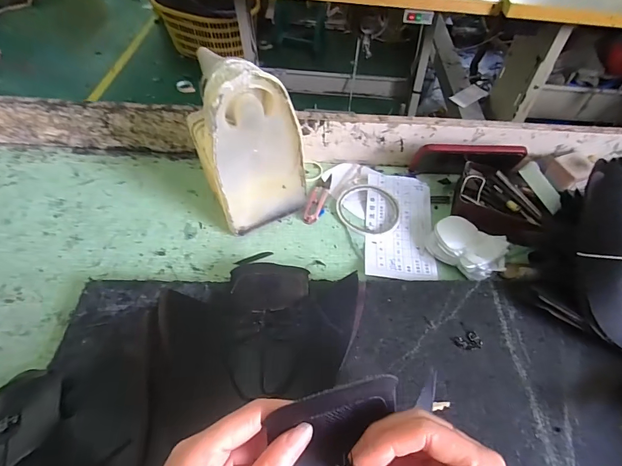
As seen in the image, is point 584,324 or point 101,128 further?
point 101,128

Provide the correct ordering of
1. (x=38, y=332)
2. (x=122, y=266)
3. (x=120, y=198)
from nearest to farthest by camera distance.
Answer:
(x=38, y=332)
(x=122, y=266)
(x=120, y=198)

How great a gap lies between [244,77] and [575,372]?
449mm

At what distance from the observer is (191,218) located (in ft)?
1.661

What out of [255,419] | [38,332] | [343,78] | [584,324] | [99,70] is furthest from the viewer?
[99,70]

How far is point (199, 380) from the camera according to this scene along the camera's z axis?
0.346m

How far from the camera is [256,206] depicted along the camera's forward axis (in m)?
0.468

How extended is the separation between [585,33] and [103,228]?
1.900 m

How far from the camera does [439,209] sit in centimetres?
50.6

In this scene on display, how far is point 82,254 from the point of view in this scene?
0.474 m

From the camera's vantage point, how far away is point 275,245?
1.565 feet

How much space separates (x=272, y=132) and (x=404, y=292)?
240 millimetres

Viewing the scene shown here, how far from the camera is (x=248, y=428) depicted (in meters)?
0.216

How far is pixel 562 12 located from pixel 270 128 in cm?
115.2

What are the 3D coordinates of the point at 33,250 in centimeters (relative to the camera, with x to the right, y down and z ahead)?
(-33.8, 2.1, 47.9)

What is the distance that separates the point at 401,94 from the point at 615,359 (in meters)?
1.587

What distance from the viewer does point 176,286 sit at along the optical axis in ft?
1.360

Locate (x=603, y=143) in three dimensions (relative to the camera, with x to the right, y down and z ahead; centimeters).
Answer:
(44.1, -13.5, 48.6)

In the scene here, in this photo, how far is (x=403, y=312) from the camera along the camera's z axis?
15.28 inches

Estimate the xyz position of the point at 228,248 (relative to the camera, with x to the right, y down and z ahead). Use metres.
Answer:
(-0.104, 0.020, 0.475)

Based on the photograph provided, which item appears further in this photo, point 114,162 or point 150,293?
point 114,162

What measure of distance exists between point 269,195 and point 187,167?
168 millimetres
